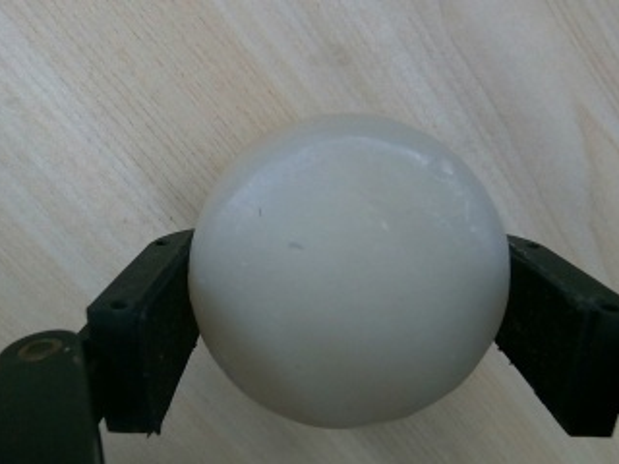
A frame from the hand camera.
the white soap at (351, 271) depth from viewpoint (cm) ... 7.4
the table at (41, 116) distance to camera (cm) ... 11.8
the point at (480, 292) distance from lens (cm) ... 7.9
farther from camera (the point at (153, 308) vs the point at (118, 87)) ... point at (118, 87)
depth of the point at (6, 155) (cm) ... 11.9
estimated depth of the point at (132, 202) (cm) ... 12.4
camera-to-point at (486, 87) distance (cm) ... 12.7
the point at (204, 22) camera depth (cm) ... 11.7
